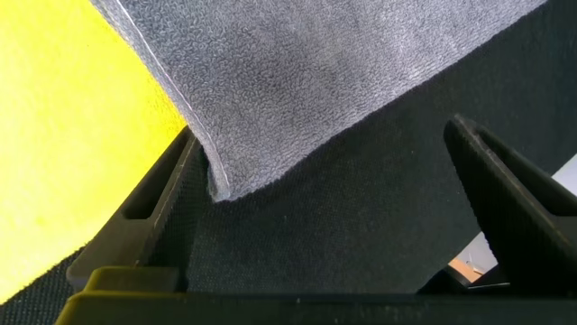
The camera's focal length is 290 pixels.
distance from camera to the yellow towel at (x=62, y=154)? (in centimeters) 10.4 centimeters
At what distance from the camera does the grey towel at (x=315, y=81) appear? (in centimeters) 13.5 centimeters
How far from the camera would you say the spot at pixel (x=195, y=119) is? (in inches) 4.4 inches
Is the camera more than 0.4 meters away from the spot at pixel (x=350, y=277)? No
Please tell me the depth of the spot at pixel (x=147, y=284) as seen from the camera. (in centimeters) 6.3 centimeters
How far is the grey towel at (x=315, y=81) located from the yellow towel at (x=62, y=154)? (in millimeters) 105 millimeters
